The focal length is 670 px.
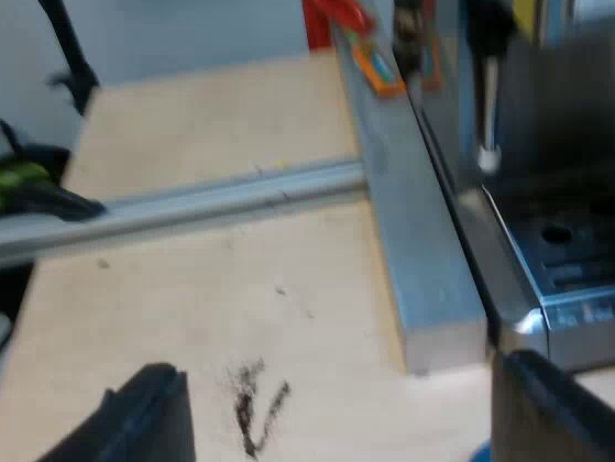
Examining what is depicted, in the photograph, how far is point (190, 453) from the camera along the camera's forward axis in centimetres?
10.6

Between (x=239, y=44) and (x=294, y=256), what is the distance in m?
0.660

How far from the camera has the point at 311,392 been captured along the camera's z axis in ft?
1.414

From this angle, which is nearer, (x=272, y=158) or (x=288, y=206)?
(x=288, y=206)

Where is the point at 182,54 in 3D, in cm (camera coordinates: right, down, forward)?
(-20.3, -28.6, 110.5)

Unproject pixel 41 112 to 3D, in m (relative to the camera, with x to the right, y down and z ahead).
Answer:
(-0.491, -0.218, 1.267)

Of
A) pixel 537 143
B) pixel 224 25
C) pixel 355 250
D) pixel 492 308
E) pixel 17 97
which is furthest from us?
pixel 17 97

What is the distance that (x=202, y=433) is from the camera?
42.1cm

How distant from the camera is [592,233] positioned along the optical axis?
1.381 ft

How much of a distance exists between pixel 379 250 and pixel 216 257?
0.133m

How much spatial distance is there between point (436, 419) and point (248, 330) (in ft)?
0.497

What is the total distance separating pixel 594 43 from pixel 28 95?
1.082 meters

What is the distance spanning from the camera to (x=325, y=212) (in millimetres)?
566

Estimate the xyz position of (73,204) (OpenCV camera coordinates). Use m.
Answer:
(-0.195, -0.022, 0.568)

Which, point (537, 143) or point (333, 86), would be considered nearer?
point (537, 143)

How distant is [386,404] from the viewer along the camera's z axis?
16.32 inches

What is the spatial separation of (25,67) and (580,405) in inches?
50.45

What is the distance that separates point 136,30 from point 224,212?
2.039 ft

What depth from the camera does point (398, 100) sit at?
0.588m

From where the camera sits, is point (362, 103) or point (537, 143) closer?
point (537, 143)

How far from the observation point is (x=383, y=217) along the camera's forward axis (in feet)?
1.557

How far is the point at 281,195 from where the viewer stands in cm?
55.9

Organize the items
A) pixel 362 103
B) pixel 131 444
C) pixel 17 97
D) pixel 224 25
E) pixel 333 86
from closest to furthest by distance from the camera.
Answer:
pixel 131 444 < pixel 362 103 < pixel 333 86 < pixel 224 25 < pixel 17 97
